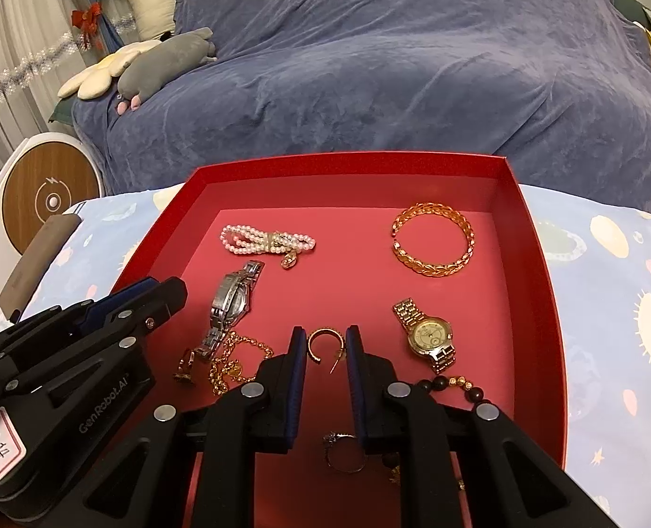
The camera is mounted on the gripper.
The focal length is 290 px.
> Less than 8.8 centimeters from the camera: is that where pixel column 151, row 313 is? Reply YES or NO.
NO
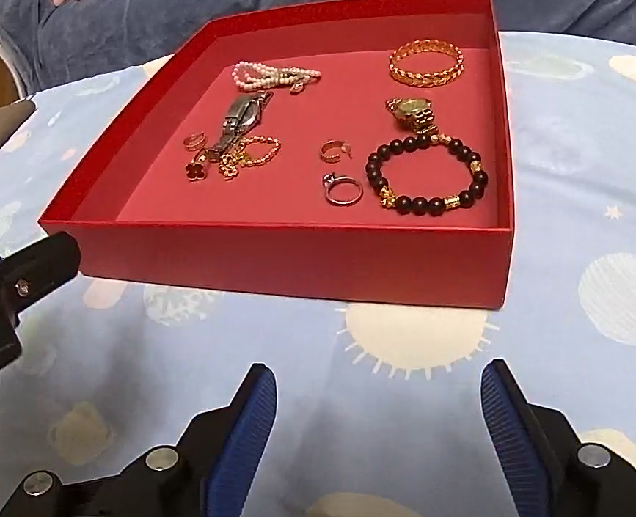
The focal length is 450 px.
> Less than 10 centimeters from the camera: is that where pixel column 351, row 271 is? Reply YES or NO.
NO
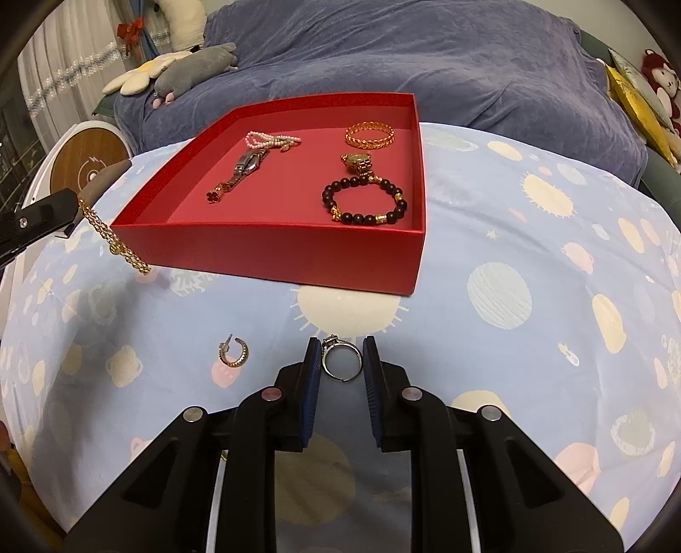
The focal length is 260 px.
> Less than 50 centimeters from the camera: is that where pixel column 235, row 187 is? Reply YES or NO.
YES
